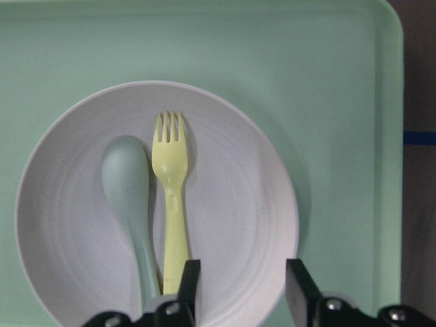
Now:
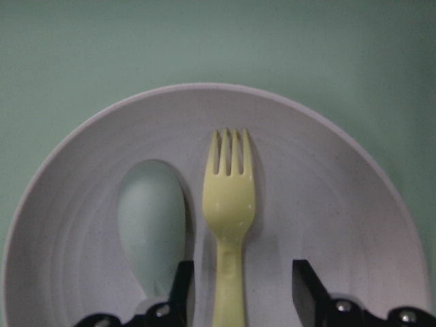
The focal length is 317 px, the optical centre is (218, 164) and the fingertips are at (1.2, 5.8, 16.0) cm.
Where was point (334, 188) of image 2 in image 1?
[241, 148]
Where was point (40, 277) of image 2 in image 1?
[41, 222]
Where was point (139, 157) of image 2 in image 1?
[108, 133]
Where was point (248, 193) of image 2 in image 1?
[183, 153]
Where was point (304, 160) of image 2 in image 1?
[220, 130]
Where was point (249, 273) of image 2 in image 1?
[188, 210]
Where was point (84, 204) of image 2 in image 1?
[70, 170]
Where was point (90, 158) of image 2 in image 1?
[73, 136]
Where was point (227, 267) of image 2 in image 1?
[172, 205]
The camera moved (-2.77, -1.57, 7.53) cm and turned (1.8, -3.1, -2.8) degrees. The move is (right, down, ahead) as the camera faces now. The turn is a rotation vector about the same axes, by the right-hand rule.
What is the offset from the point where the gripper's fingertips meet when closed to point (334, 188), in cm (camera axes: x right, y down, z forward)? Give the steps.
Same point in image 1: (241, 148)
Lens distortion: small
Corrected for the turn = (241, 148) rotated by (-1.8, 3.1, 2.8) degrees = (259, 159)
Parallax in x = 259 - 334 = -75 px
Pixels from centre = 259 - 218 = 41 px
Depth = (focal length * move right - pixels from centre * move ahead) / parallax = (317 * (-2.77) - 41 * 7.53) / (-75) = (-878.09 - 308.73) / (-75) = -1186.82 / (-75) = 15.8 cm
Right of the camera = (x - centre x) * depth / focal length = (334 - 218) * 15.8 / 317 = 5.8 cm
Down from the camera = (y - centre y) * depth / focal length = (188 - 164) * 15.8 / 317 = 1.2 cm
From the fingertips = (right, down, depth) - fingertips = (5.8, 1.2, 15.8) - (1.2, 5.8, 16.0) = (4.6, -4.6, -0.2) cm
Between the fingers? no
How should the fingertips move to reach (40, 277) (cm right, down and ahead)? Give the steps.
Same point in image 1: (41, 222)
Lens distortion: small
Corrected for the turn = (41, 222) rotated by (-1.8, 3.1, 2.8) degrees = (59, 222)
Parallax in y = 222 - 277 = -55 px
Pixels from centre = 222 - 164 = 58 px
Depth = (focal length * move down - pixels from centre * move ahead) / parallax = (317 * (-1.57) - 58 * 7.53) / (-55) = (-497.69 - 436.74) / (-55) = -934.43 / (-55) = 17.0 cm
Right of the camera = (x - centre x) * depth / focal length = (40 - 218) * 17.0 / 317 = -9.5 cm
Down from the camera = (y - centre y) * depth / focal length = (277 - 164) * 17.0 / 317 = 6.1 cm
From the fingertips = (right, down, depth) - fingertips = (-9.5, 6.1, 17.0) - (1.2, 5.8, 16.0) = (-10.7, 0.3, 1.0) cm
Between the fingers? no
